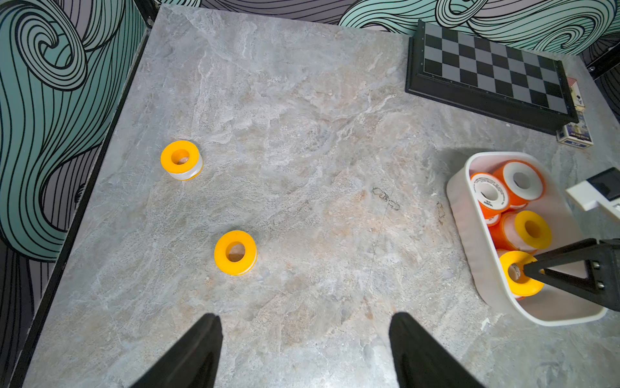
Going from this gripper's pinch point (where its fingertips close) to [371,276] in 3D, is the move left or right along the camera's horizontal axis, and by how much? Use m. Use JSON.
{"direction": "right", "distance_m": 0.103}

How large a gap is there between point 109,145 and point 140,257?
7.93 inches

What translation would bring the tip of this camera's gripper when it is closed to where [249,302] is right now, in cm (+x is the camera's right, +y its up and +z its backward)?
(-8.4, -9.5, -22.2)

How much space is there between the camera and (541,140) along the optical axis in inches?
18.49

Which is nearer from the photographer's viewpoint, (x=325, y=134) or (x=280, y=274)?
(x=280, y=274)

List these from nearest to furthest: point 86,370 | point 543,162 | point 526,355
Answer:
point 86,370 → point 526,355 → point 543,162

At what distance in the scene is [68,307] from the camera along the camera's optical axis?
299mm

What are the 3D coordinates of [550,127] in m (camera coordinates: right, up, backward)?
(0.540, 0.143, -0.477)

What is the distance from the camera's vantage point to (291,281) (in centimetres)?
33.2

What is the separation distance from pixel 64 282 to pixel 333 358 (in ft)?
1.297

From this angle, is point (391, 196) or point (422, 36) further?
point (422, 36)

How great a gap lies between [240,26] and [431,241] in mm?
609

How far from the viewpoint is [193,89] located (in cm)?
44.5

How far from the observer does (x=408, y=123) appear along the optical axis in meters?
0.460

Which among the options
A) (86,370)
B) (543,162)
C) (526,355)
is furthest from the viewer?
(543,162)

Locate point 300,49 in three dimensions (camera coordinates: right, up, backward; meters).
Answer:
(-0.014, 0.327, -0.514)

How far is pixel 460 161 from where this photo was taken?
1.424ft

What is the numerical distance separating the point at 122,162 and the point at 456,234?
59.2 centimetres

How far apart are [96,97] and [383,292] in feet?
1.915

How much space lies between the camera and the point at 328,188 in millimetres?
390

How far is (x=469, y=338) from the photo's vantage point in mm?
320

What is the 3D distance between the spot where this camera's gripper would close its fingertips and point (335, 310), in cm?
25.4

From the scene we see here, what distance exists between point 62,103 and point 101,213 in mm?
168

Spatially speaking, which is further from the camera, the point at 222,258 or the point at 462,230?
the point at 462,230

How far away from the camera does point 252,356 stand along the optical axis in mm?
295

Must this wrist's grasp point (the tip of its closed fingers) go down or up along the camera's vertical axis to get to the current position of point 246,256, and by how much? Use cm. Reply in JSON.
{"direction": "down", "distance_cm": 3.1}

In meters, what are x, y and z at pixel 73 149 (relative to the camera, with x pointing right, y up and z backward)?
(-0.383, 0.073, -0.355)
